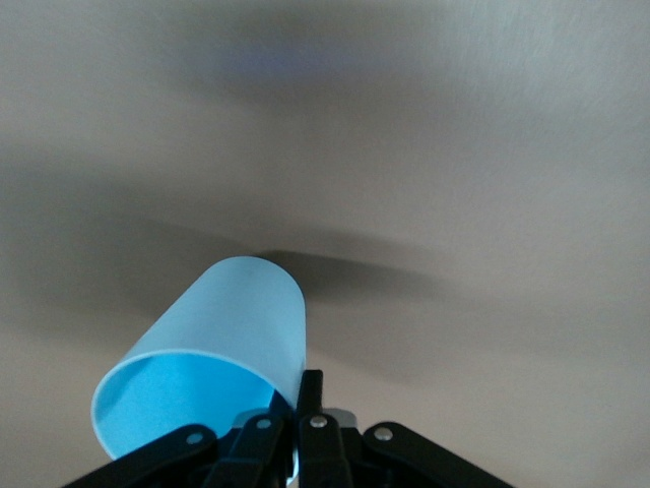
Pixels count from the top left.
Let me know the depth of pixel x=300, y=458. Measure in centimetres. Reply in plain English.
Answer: Seen from the camera, pixel x=300, y=458 lies at a depth of 9.6 centimetres.
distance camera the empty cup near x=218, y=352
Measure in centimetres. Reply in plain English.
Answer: The distance between the camera and the empty cup near x=218, y=352 comes out to 13.3 centimetres.
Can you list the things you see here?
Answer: I can see a light blue cup and a black gripper in front of a plain grey surface.
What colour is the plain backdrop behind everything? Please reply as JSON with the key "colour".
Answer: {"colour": "grey"}
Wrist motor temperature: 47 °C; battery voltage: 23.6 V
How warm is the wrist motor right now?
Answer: The wrist motor is at 47 °C.
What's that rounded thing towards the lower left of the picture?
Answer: A cup
